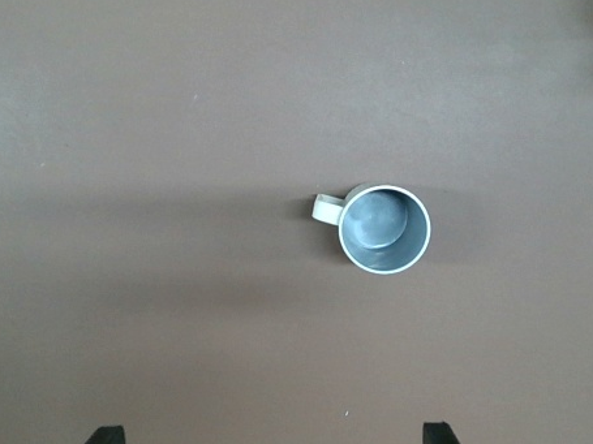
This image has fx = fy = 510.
Compute the norm of the vector from the point at (241, 195) to the point at (521, 245). [centimeters]
=> 30.8 cm
What's the camera depth reading for the point at (184, 336) in centimeters?
=> 57.9 cm
please estimate depth for the point at (28, 3)
[centimeters]
=> 53.1 cm
Let me know the depth of the point at (383, 328). [centimeters]
=> 56.4 cm
Guess how far the point at (241, 195) is from the lens. [centimeters]
=> 54.9 cm
camera to the point at (219, 431) distance pls
[centimeters]
=> 59.6 cm
Tell me the distance from the camera to the point at (521, 245). [centimeters]
=> 53.9 cm
How far does the point at (533, 370) lie from the point of view of this shot in centimeters?
=> 56.0 cm
